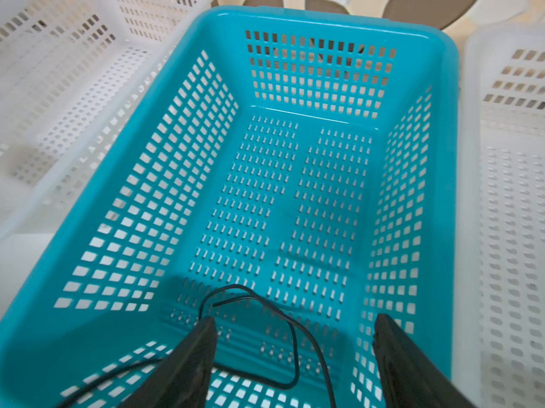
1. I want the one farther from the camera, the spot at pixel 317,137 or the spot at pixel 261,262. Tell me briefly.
That's the spot at pixel 317,137.
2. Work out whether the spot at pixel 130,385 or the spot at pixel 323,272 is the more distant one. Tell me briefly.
That would be the spot at pixel 323,272.
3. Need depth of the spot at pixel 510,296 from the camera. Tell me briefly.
Looks like 20.0 centimeters.
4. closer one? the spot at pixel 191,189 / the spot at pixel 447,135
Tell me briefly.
The spot at pixel 447,135, I think.
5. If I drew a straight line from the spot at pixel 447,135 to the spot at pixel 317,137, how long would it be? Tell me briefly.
roughly 15.7 centimeters
